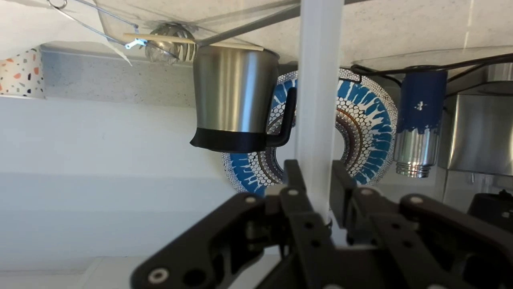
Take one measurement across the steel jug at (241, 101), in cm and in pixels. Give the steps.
Physical size ≈ 17.0 cm
Edge pixels: (240, 153), (243, 47)
Size in the image = √((243 - 240)² + (153 - 47)²) = 106 px
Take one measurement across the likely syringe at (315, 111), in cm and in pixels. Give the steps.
Physical size ≈ 2.1 cm
Edge pixels: (296, 110), (335, 112)
Size in the image = √((335 - 296)² + (112 - 110)²) = 39 px
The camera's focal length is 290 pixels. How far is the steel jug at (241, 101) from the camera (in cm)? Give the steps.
Depth = focal length · physical size / size in the image = 290 · 17.0 / 106 = 46.5 cm
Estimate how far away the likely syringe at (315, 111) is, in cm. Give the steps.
Depth = focal length · physical size / size in the image = 290 · 2.1 / 39 = 15.6 cm
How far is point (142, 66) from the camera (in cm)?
67.9
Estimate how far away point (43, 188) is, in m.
0.69
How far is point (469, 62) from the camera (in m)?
0.40
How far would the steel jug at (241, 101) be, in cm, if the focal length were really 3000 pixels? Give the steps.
Depth = focal length · physical size / size in the image = 3000 · 17.0 / 106 = 481.1 cm
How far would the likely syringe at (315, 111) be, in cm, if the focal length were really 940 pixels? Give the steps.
Depth = focal length · physical size / size in the image = 940 · 2.1 / 39 = 50.6 cm
